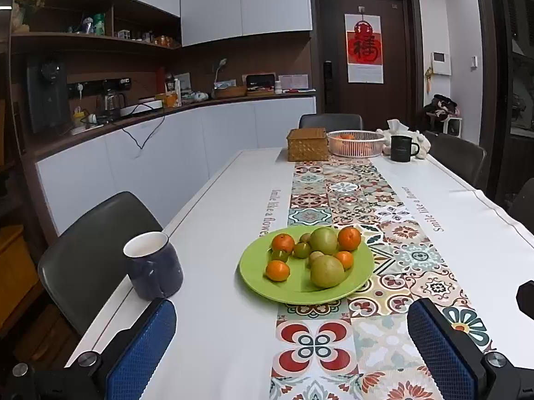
If a flash went off at the camera, which object would its light reach first, the black mug at (400, 153) or the navy mug at (153, 263)?
the navy mug
Of the large yellow-green round fruit at (326, 269) and the black mug at (400, 153), is the large yellow-green round fruit at (326, 269) the one that isn't nearer the camera?
no
If I tell a helper to swap the navy mug at (153, 263) with the large yellow-green round fruit at (326, 269), in which direction would they carry the large yellow-green round fruit at (326, 269) across the image, right or left?
left
If a robot told to pick up whichever of the navy mug at (153, 263) or the large yellow-green round fruit at (326, 269) is on the left grabbed the wrong one, which did it grab?
the large yellow-green round fruit
Which of the navy mug at (153, 263) or the black mug at (400, 153) would a wiper moving upward from the image's bottom border reach sooner?
the navy mug
